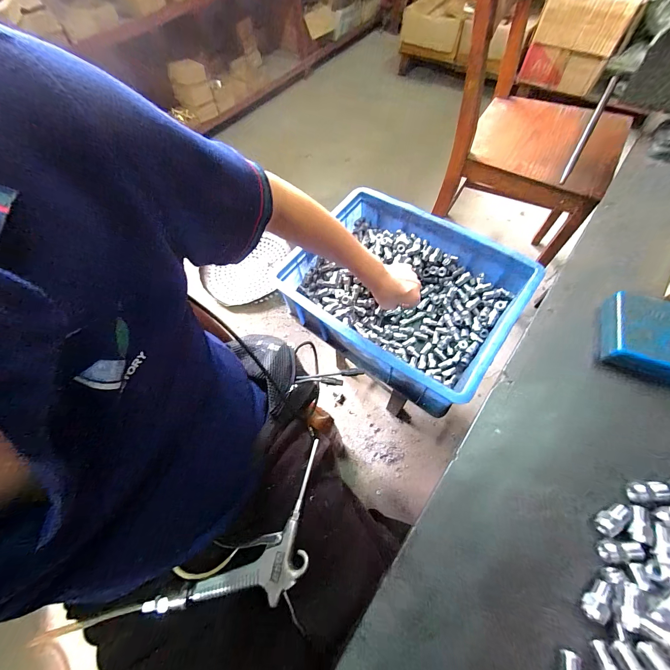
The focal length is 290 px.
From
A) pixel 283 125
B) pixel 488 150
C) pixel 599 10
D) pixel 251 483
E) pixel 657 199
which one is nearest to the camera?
pixel 251 483

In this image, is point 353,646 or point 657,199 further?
point 657,199

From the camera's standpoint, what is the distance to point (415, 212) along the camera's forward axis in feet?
1.90

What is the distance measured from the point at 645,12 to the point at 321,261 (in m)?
1.83

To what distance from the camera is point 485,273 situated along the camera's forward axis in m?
0.57

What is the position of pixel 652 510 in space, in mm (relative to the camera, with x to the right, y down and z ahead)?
(287, 159, 260)

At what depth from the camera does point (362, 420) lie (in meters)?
0.89

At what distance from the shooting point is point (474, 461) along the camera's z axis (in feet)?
0.98

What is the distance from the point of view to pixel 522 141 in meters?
0.76

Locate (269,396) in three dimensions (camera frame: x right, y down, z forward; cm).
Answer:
(-9.5, 8.8, 41.4)

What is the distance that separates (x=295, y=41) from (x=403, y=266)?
2336 mm

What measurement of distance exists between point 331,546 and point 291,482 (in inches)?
3.33

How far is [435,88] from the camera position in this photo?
1954mm

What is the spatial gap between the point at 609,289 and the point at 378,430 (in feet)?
2.12

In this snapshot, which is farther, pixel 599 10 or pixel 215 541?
pixel 599 10

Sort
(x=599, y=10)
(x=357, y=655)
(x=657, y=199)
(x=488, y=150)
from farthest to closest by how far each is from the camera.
1. (x=599, y=10)
2. (x=488, y=150)
3. (x=657, y=199)
4. (x=357, y=655)

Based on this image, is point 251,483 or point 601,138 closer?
point 251,483

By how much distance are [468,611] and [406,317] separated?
454 mm

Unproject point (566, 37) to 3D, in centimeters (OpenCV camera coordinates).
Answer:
(110.2, -141.8, 136.9)

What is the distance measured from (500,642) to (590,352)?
0.31 metres

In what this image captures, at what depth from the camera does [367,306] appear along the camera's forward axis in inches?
23.16

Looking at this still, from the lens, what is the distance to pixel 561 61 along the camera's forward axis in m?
1.45

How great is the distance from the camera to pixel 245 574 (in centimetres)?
31.6
